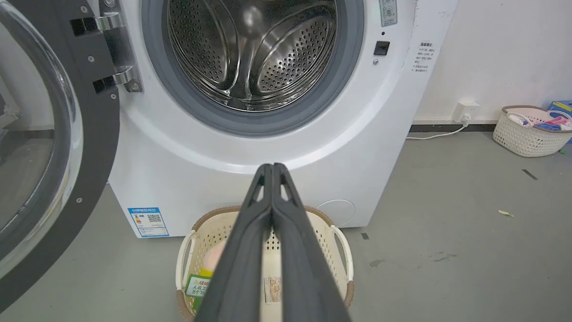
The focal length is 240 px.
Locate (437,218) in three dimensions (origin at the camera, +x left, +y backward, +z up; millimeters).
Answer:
(-459, -728, -177)

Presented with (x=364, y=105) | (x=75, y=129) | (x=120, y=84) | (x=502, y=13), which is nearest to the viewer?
(x=75, y=129)

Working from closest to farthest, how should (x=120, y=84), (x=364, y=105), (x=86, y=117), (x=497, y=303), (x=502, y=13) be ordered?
(x=86, y=117) → (x=120, y=84) → (x=364, y=105) → (x=497, y=303) → (x=502, y=13)

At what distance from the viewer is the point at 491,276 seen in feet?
1.92

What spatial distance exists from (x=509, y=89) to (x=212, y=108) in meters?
1.34

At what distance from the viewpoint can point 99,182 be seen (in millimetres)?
334

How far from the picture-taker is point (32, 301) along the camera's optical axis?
0.46 metres

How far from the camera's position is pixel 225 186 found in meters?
0.50

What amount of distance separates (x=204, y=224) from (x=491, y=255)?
0.75 meters

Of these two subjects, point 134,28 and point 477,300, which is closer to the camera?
point 134,28

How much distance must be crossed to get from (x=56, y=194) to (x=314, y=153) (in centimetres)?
39.8

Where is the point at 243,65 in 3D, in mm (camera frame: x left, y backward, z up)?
(133, -716, 296)

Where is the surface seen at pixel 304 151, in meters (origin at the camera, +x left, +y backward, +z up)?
(-0.035, -0.488, 0.019)

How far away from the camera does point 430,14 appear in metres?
0.35

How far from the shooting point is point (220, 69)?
0.71m

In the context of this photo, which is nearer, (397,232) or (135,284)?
(135,284)

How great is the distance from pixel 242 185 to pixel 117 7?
0.36 meters

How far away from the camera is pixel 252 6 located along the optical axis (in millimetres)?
626

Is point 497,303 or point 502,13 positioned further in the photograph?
point 502,13

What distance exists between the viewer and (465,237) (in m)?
0.68

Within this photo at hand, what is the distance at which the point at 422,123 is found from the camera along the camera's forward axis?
1095 mm

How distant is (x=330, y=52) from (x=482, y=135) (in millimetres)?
1155

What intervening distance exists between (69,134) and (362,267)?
0.62 meters
